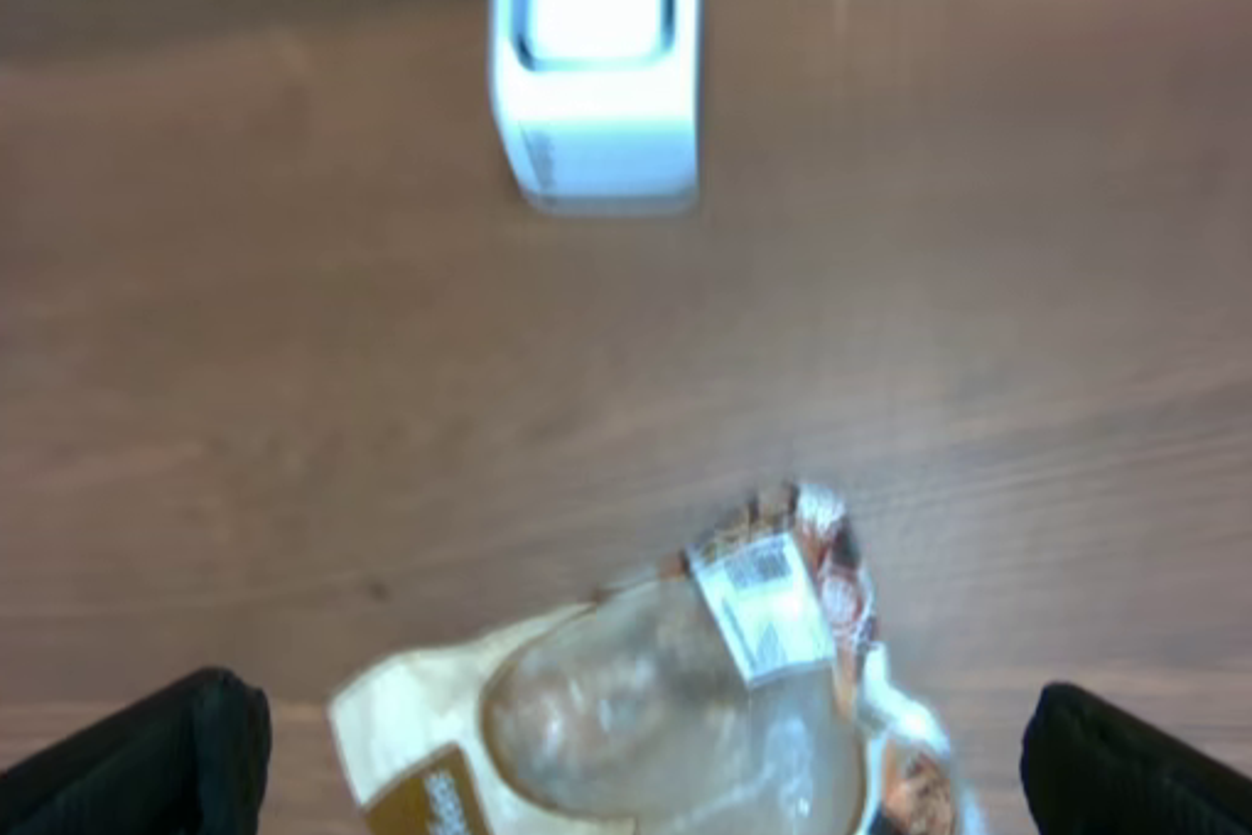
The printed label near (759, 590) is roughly 3.9 cm across.
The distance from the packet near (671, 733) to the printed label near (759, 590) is 6.1 cm.
